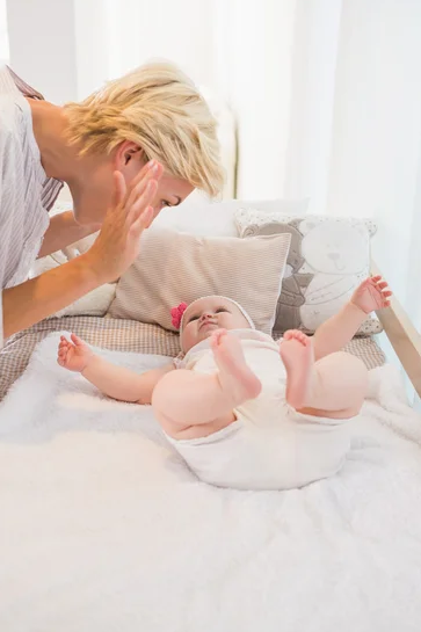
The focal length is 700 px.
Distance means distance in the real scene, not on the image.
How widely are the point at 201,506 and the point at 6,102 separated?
729 mm

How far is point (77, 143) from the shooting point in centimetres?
117

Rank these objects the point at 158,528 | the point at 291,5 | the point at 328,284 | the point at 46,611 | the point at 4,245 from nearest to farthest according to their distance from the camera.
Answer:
the point at 46,611 → the point at 158,528 → the point at 4,245 → the point at 328,284 → the point at 291,5

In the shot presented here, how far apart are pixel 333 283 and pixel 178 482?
2.81ft

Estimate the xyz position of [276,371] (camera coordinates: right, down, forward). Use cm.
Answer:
(12, 10, 126)

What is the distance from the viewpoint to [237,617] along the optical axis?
816 millimetres

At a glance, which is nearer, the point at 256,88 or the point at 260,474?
the point at 260,474

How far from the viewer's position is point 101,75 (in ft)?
8.89

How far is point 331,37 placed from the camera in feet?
7.09

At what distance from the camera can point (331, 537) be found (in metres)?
0.98

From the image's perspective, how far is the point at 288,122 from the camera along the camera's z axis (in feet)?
7.81

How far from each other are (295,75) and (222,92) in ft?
2.02

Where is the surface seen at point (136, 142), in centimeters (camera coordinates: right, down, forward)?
(-12, -28, 112)

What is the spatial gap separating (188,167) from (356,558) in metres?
0.65

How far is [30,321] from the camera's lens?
46.8 inches

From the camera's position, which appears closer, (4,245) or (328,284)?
(4,245)

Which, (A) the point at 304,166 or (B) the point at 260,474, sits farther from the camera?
(A) the point at 304,166

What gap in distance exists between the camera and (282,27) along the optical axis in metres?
2.36

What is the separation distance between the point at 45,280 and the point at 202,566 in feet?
1.81

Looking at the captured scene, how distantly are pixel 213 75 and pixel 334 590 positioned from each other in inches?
93.9

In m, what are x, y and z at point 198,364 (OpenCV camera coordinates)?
(-0.02, 0.09, 1.34)

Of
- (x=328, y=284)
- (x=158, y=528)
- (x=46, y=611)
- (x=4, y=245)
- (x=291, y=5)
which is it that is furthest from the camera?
(x=291, y=5)

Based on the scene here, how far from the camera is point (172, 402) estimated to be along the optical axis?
1098 millimetres
